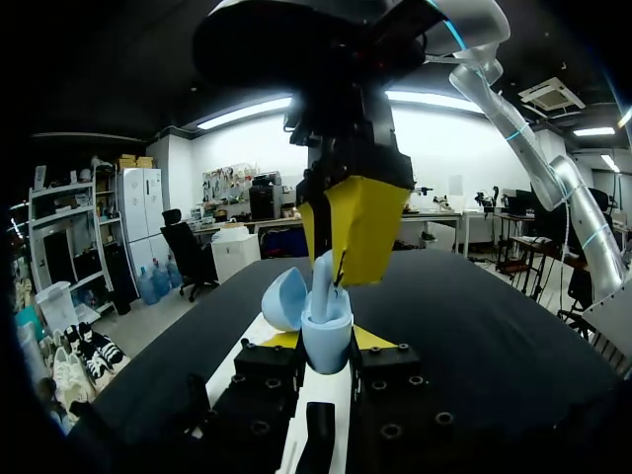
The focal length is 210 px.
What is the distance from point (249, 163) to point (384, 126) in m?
3.52

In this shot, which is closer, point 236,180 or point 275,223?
point 275,223

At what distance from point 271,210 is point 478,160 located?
3.40 metres

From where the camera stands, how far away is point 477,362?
0.18 meters

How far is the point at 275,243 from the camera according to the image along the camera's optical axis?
2.80 m

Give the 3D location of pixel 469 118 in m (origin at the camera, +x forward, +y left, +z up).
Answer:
(2.479, -2.406, 2.247)

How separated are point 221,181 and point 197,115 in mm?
1333

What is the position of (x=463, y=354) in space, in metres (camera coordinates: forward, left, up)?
(0.199, -0.168, -0.133)

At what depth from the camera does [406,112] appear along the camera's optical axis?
259.9cm

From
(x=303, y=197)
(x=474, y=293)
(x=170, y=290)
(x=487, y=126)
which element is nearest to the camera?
(x=303, y=197)

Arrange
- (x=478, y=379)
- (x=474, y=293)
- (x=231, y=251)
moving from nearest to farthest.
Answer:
(x=478, y=379) → (x=474, y=293) → (x=231, y=251)

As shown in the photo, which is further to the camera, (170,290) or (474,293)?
(170,290)

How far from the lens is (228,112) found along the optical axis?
93.43 inches

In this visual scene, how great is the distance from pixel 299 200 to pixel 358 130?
0.179 ft

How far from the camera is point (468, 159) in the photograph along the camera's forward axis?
2.62 metres

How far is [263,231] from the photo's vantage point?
2.85m

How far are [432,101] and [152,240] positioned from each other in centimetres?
474.8

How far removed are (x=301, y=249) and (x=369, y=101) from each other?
2798 millimetres

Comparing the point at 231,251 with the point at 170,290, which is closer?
the point at 231,251

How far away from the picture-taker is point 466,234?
246.7cm

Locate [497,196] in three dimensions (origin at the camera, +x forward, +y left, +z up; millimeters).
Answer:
(2271, -2454, 777)

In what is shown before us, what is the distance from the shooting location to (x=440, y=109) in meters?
2.52

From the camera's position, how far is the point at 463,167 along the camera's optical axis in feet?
8.73
